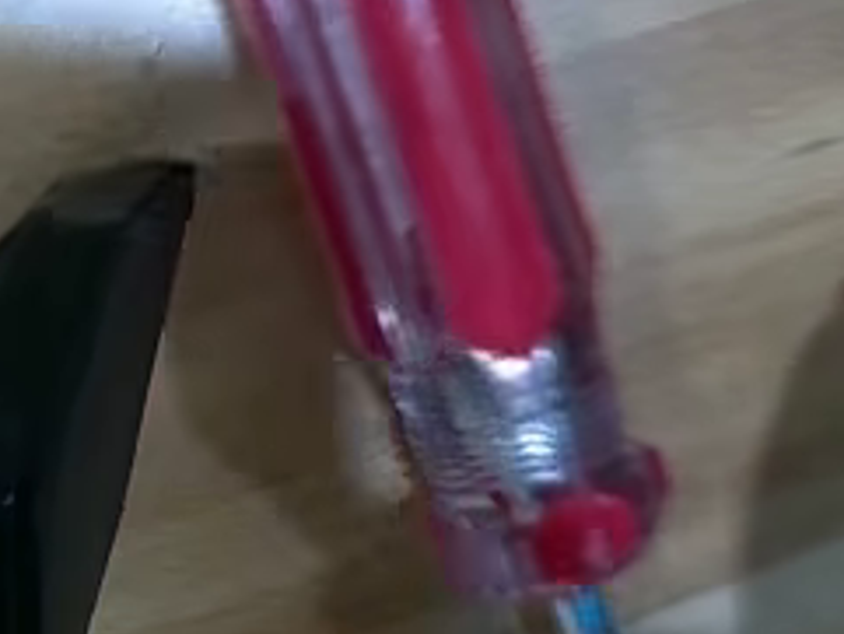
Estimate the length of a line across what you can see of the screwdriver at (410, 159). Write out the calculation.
True size ≈ 2.2 cm
Endpoints: (307, 192), (548, 116)
Apparent size = √((548 - 307)² + (192 - 116)²) = 253 px
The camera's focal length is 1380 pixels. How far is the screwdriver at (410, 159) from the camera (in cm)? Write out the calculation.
Distance from the camera = focal length × true size / apparent size = 1380 × 2.2 / 253 = 12.0 cm
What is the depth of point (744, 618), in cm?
14.0
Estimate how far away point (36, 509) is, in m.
0.079
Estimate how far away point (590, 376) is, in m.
0.122
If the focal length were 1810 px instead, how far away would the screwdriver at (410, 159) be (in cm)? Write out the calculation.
Distance from the camera = focal length × true size / apparent size = 1810 × 2.2 / 253 = 15.7 cm
